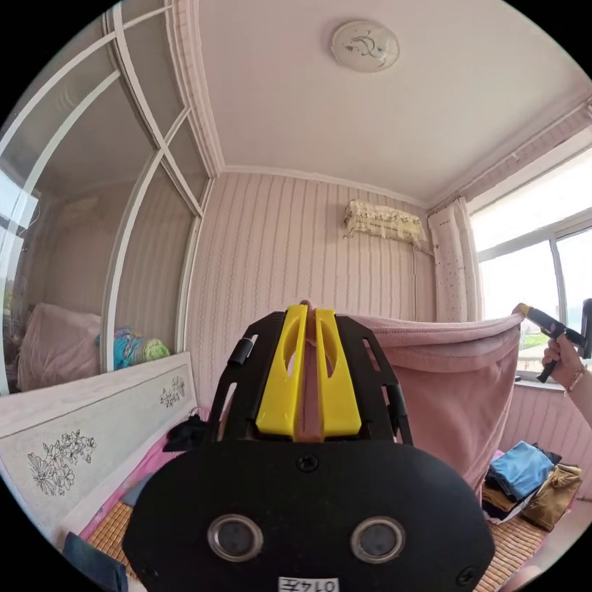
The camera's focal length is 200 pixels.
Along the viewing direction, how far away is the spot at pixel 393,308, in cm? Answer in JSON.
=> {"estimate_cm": 235.2}
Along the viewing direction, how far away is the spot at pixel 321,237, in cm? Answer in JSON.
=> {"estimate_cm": 234.9}
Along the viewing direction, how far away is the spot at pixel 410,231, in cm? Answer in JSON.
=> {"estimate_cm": 238.1}
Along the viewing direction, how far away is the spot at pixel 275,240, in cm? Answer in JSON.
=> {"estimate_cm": 226.2}
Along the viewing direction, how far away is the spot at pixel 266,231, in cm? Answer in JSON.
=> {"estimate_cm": 226.4}
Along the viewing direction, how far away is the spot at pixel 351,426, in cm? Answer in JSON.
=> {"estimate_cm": 5.8}
